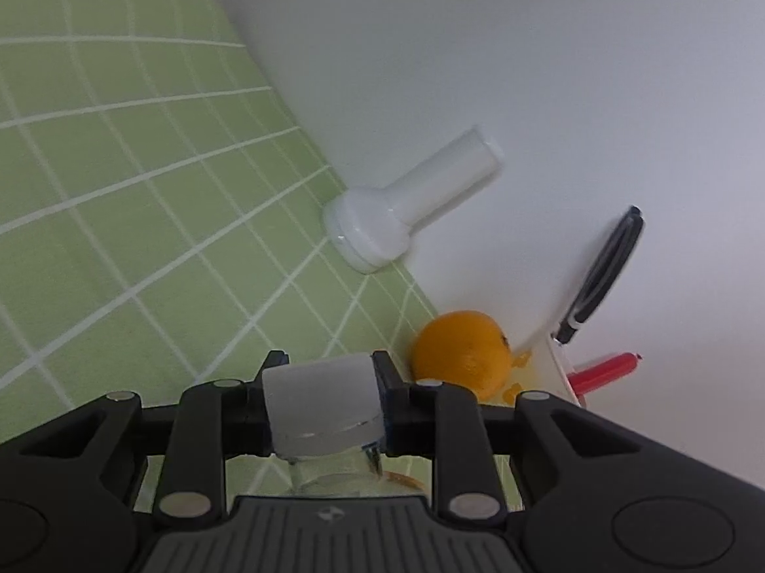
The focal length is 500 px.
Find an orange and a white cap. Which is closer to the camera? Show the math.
Orange: pixel (462, 346), depth ≈ 28.1 cm
White cap: pixel (324, 405), depth ≈ 10.6 cm
Depths: 10.6 < 28.1
Closer to the camera: white cap
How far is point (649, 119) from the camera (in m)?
0.308
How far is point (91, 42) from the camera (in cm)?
20.5
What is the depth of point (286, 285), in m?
0.249
